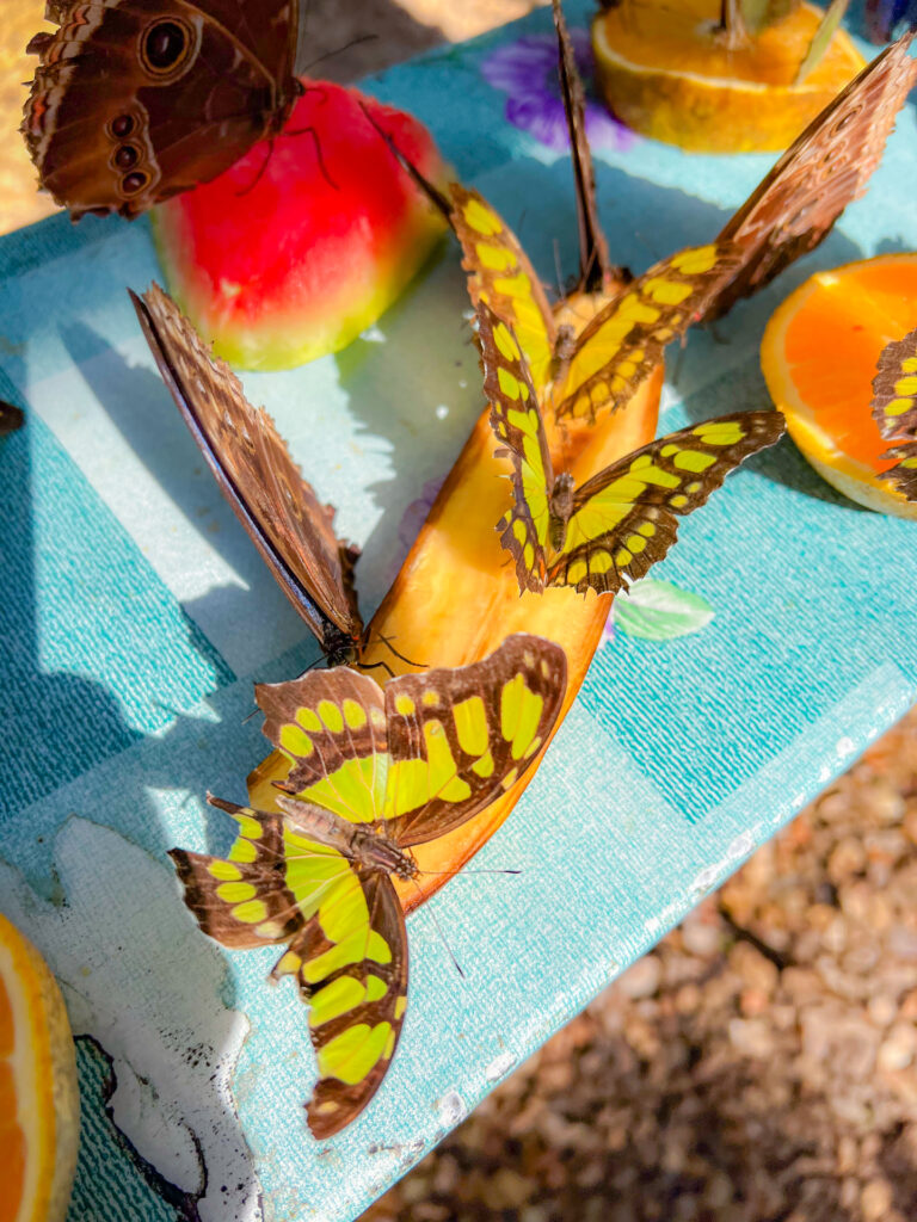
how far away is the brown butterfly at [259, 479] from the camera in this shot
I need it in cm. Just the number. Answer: 21.3
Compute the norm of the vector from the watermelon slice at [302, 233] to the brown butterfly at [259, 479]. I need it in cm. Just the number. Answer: 8.2
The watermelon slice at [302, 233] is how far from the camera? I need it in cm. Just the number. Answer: 27.1
